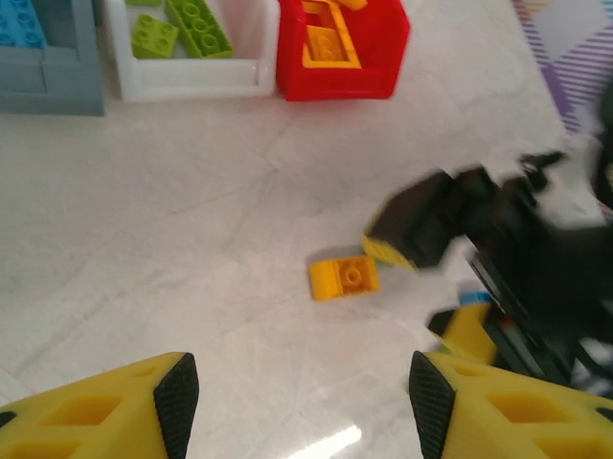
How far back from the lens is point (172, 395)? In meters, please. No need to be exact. 0.08
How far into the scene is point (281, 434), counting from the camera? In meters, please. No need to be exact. 0.28
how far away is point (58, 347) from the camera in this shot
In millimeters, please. 238
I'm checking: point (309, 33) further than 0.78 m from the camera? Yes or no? No
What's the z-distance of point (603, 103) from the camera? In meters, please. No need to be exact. 0.11
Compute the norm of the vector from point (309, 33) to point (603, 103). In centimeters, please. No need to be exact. 31
